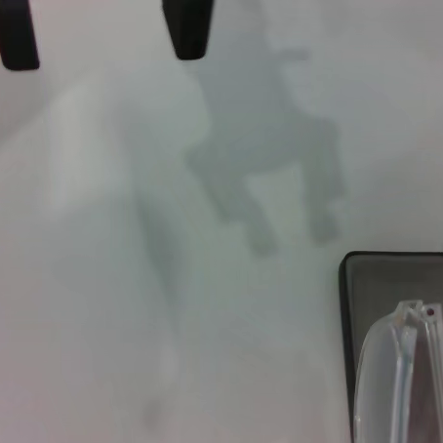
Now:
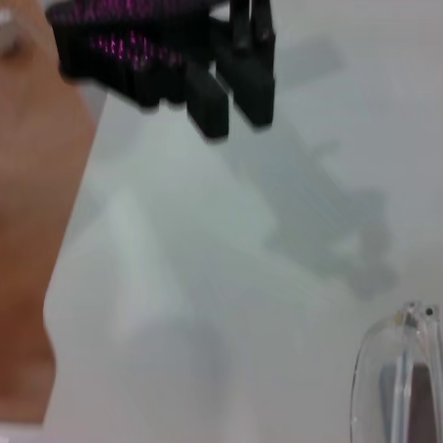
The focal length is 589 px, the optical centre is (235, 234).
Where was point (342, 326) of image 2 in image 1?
[303, 210]
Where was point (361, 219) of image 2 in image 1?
[330, 94]
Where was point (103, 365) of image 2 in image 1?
[28, 242]
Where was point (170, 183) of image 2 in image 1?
[111, 39]
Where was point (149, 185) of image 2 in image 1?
[86, 39]
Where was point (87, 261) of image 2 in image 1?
[9, 122]
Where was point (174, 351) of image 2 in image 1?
[112, 230]
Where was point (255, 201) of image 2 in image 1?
[211, 66]
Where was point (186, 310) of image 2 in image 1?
[128, 185]
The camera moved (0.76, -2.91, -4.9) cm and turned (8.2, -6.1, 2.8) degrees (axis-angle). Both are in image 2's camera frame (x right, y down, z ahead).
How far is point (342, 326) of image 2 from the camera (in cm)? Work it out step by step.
Match in image 1: (303, 210)
Lens distortion: small
With the camera's turn undone = (303, 210) rotated by (-8.2, 6.1, -2.8) degrees = (369, 290)
Parallax in y = 290 - 326 = -36 px
Pixels from centre = 290 - 234 = 56 px
Depth = (focal length × move down - pixels from centre × move ahead) / parallax = (589 × (-2.91) - 56 × (-4.9)) / (-36) = (-1713.99 - (-274.4)) / (-36) = -1439.59 / (-36) = 40.0 cm
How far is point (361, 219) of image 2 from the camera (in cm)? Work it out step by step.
Match in image 1: (330, 94)
Lens distortion: small
With the camera's turn undone = (330, 94) rotated by (-8.2, 6.1, -2.8) degrees = (388, 173)
Parallax in y = 173 - 219 = -46 px
Pixels from centre = 173 - 234 = -61 px
Depth = (focal length × move down - pixels from centre × move ahead) / parallax = (589 × (-2.91) - (-61) × (-4.9)) / (-46) = (-1713.99 - 298.9) / (-46) = -2012.89 / (-46) = 43.8 cm
